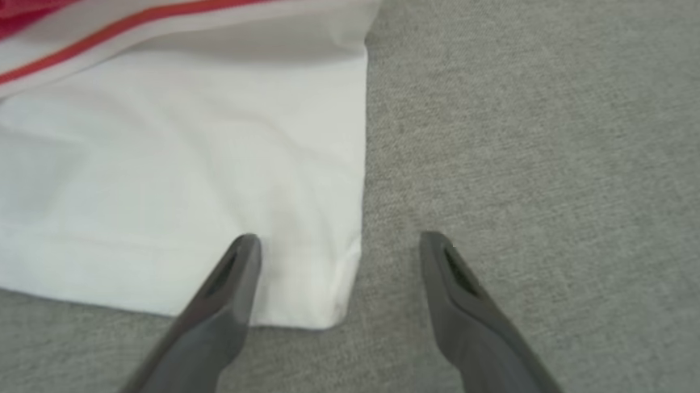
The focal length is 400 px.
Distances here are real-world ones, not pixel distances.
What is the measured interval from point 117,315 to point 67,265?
0.019 m

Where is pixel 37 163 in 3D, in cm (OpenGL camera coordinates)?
(-8.7, 0.9, -10.4)

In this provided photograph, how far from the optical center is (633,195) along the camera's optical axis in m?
0.121

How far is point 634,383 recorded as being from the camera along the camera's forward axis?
0.097m

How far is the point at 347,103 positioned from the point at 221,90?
0.130ft

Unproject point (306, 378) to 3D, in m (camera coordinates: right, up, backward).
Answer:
(-0.010, -0.043, -0.090)

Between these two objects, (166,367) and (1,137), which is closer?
(166,367)

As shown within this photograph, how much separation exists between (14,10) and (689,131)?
0.207 meters

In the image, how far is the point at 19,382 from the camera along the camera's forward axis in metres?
0.084

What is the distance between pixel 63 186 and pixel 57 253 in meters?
0.020

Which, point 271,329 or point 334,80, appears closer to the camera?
point 271,329

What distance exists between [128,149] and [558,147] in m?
0.128

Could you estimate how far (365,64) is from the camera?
13.3 cm

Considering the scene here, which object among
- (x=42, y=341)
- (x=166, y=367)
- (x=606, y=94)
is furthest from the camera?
(x=606, y=94)

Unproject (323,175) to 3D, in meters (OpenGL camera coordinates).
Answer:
(-0.008, 0.006, -0.114)

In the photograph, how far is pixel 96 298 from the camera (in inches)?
3.63

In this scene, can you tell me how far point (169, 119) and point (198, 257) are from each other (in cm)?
4.4

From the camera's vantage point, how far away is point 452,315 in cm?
8.0

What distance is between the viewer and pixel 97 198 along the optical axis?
10.4cm

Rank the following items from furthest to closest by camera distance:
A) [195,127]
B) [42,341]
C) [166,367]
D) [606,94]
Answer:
[606,94]
[195,127]
[42,341]
[166,367]

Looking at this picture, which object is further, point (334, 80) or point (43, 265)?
point (334, 80)

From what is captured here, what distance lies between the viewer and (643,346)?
0.331 ft

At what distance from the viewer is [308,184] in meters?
0.112
